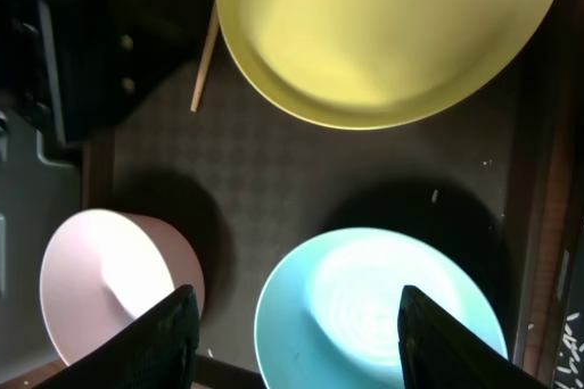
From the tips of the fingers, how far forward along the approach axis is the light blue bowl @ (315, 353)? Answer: 3.4 inches or so.
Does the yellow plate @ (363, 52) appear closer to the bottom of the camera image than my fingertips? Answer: No.
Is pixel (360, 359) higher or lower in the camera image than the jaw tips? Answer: Pixel (360, 359) is lower in the camera image.
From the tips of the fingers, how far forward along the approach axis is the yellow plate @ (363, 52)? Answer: 6.1 inches or so.
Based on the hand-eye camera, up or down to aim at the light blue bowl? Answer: Needs to go down.
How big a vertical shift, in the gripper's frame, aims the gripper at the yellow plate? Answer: Approximately 2.0 inches up.
